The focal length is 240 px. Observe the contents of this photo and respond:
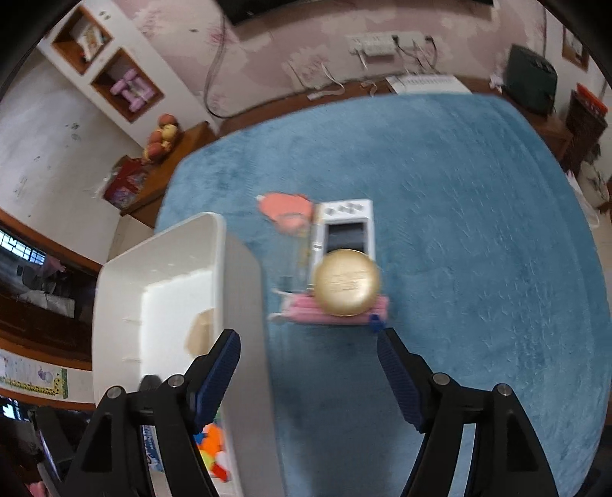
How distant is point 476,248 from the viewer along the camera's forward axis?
179 millimetres

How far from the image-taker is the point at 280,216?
0.241m

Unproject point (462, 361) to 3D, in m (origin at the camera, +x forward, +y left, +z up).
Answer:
(0.154, -0.125, -0.076)

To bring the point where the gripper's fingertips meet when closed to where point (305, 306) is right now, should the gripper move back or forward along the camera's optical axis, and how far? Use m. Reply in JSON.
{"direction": "forward", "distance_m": 0.064}

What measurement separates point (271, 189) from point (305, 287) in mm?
135

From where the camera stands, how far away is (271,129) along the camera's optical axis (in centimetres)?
32.6

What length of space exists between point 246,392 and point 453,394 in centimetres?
13.8

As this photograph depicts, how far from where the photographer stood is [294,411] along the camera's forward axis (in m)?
0.183

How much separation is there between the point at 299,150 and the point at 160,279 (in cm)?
25.8

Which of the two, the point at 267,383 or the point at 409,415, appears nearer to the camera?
the point at 409,415

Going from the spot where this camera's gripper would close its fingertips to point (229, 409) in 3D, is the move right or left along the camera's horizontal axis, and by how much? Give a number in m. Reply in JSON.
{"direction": "left", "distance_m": 0.052}

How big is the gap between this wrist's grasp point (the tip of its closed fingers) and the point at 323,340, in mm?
74

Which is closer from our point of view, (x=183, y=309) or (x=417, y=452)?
(x=417, y=452)

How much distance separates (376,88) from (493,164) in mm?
799

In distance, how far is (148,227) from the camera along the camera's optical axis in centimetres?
148.7

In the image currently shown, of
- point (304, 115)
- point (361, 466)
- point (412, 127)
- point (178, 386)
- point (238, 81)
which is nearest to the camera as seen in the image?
point (178, 386)

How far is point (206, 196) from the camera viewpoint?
0.315m

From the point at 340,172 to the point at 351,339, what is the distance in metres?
0.181

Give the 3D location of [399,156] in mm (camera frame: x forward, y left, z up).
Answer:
(237, -102, 129)

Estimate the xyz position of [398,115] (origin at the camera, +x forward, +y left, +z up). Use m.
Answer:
(0.259, -0.122, 0.212)

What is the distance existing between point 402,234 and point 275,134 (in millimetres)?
247

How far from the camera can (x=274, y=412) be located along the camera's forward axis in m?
0.183

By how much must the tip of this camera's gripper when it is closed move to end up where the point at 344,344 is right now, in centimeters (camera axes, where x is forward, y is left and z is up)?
(6.2, -2.8, -2.7)

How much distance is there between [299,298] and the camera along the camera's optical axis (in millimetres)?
197

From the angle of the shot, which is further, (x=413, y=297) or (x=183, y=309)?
(x=183, y=309)

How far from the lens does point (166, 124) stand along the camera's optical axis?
762 millimetres

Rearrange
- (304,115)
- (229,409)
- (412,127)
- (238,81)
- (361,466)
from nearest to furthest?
(229,409) → (361,466) → (412,127) → (304,115) → (238,81)
